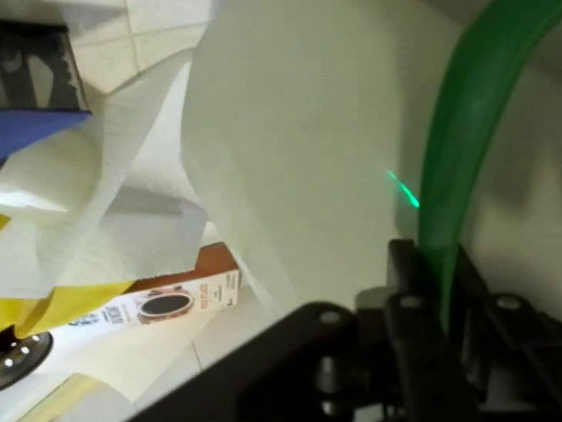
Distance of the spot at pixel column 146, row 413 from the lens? 9.3 cm
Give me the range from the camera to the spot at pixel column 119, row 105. 32.1 cm
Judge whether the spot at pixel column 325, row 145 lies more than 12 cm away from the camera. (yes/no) yes
